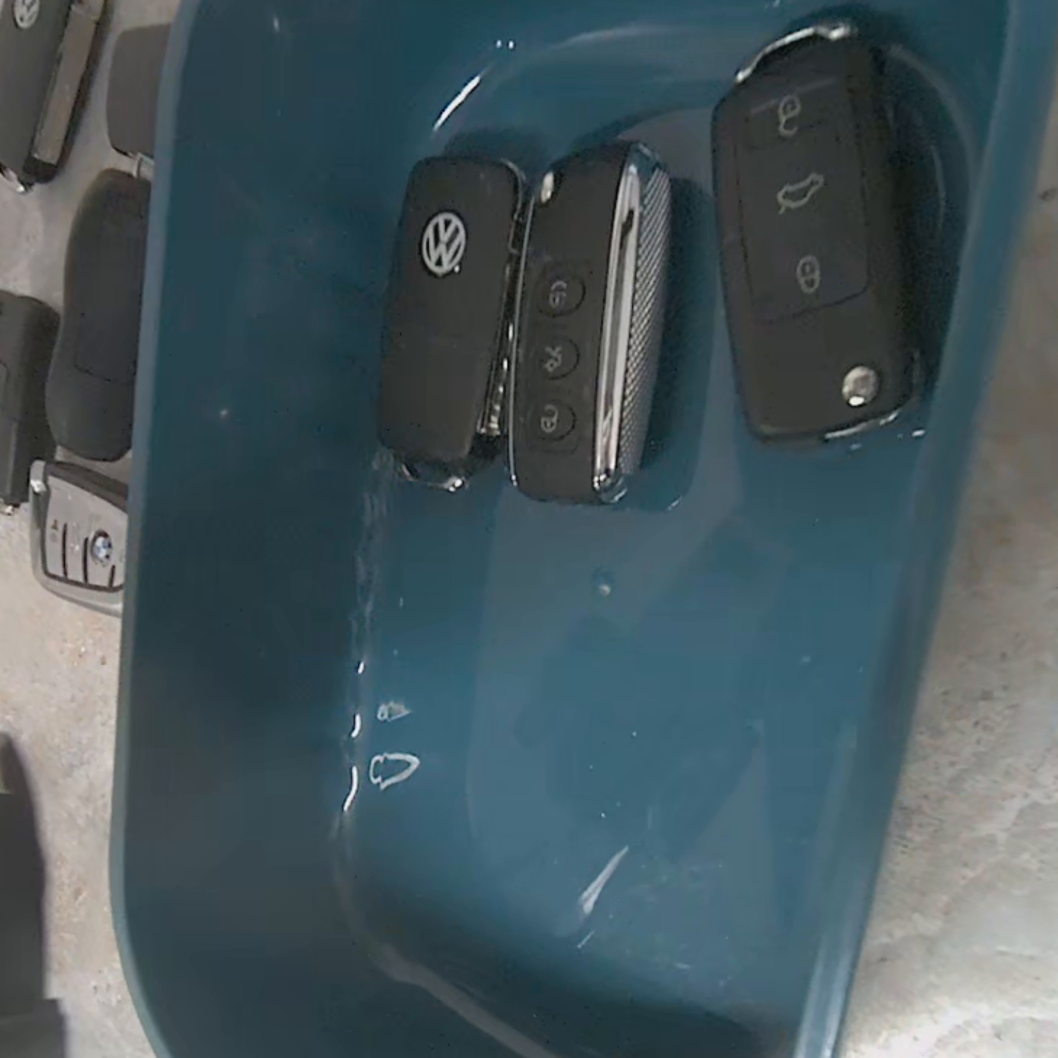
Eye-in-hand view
object width the black car key at pixel (807,207): 32 millimetres
the glossy teal storage box depth from viewpoint: 242 millimetres
depth of the black car key at pixel (807,207): 175 millimetres
